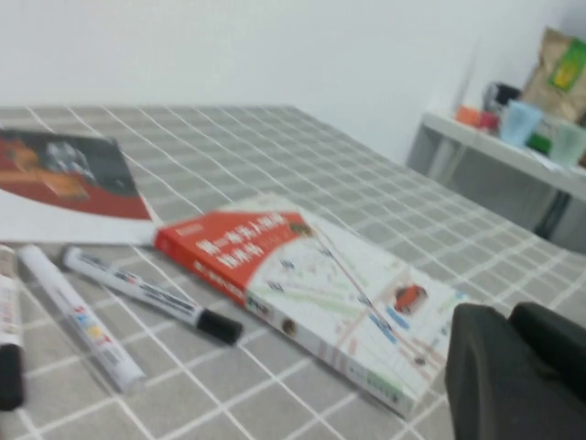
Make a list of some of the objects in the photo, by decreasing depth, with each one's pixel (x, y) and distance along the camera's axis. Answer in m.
- orange object: [467, 115]; 1.376 m
- white side table: [456, 137]; 1.334 m
- brown paper bag: [557, 85]; 1.296 m
- light blue cup: [519, 120]; 1.272 m
- light blue cup: [569, 140]; 1.208 m
- red and white book: [55, 188]; 0.503 m
- orange object: [407, 299]; 0.481 m
- red and white book: [381, 322]; 0.438 m
- marker pen: [227, 330]; 0.385 m
- marker pen: [127, 376]; 0.323 m

